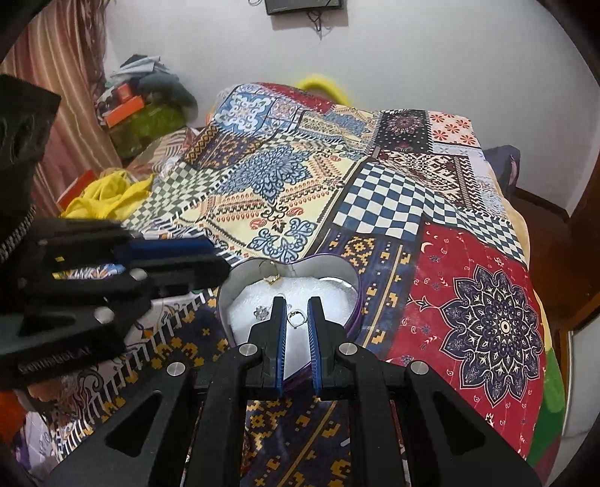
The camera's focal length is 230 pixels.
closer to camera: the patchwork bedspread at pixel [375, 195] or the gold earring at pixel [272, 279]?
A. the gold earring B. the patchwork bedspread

A.

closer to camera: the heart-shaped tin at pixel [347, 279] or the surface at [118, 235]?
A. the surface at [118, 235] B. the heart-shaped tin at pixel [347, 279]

A.

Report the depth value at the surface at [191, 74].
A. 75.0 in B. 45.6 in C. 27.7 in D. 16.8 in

B.

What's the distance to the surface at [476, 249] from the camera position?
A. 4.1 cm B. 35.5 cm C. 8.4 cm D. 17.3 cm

D.

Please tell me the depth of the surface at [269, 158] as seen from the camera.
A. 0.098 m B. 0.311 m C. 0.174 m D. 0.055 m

B.

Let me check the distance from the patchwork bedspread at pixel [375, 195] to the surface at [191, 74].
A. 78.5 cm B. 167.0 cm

B.

